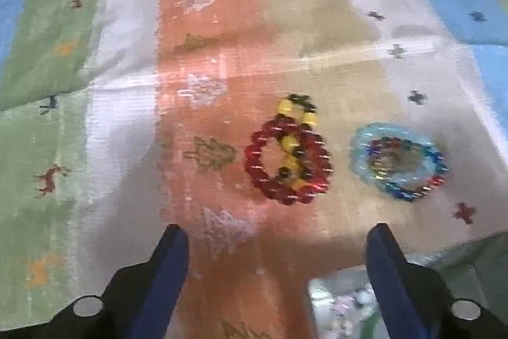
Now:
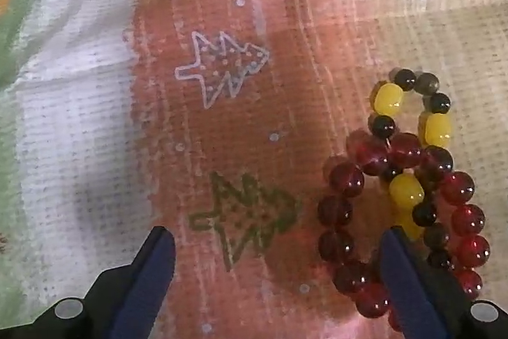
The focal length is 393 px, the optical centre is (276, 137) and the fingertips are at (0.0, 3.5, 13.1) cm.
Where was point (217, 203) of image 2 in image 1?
[196, 148]
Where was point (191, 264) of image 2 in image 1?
[182, 171]
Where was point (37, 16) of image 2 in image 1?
[95, 58]
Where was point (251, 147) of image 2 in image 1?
[215, 126]
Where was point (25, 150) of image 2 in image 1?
[91, 122]
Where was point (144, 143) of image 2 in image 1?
[160, 123]
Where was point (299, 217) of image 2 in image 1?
[237, 156]
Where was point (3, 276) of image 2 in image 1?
[62, 191]
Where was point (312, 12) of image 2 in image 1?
[249, 68]
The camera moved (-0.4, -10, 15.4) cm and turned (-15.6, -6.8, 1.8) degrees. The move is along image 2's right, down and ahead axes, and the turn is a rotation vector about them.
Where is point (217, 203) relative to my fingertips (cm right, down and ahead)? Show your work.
Match in image 1: (196, 148)
Lens distortion: small
With the camera's turn undone = (196, 148) rotated by (15.6, 6.8, -1.8) degrees = (241, 42)
Disparity in y = 42 - 203 = -161 px
Pixels from centre = 42 - 137 = -95 px
Depth = (focal length · move down - pixels from centre · move ahead) / disparity = (393 · (-10) - (-95) · 15.4) / (-161) = (-3930 - (-1463)) / (-161) = -2467 / (-161) = 15.3 cm
Right of the camera = (x - centre x) · depth / focal length = (217 - 276) · 15.3 / 393 = -2.3 cm
Down from the camera = (y - centre y) · depth / focal length = (203 - 137) · 15.3 / 393 = 2.6 cm
Offset = (right, down, depth) - fingertips = (-2.3, 2.6, 15.3) - (0.0, 3.5, 13.1) = (-2.3, -0.9, 2.2) cm
Is that point where the fingertips would close? no
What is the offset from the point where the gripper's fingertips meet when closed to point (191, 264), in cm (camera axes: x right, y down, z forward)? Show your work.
Match in image 1: (182, 171)
Lens distortion: small
With the camera's turn undone = (182, 171) rotated by (15.6, 6.8, -1.8) degrees = (229, 66)
Disparity in y = 66 - 264 = -198 px
Pixels from centre = 66 - 137 = -71 px
Depth = (focal length · move down - pixels from centre · move ahead) / disparity = (393 · (-10) - (-71) · 15.4) / (-198) = (-3930 - (-1093.4)) / (-198) = -2836.6 / (-198) = 14.3 cm
Right of the camera ≈ -3.2 cm
Down from the camera ≈ 4.9 cm
Offset = (right, down, depth) - fingertips = (-3.2, 4.9, 14.3) - (0.0, 3.5, 13.1) = (-3.2, 1.4, 1.2) cm
Is that point where the fingertips would close? maybe
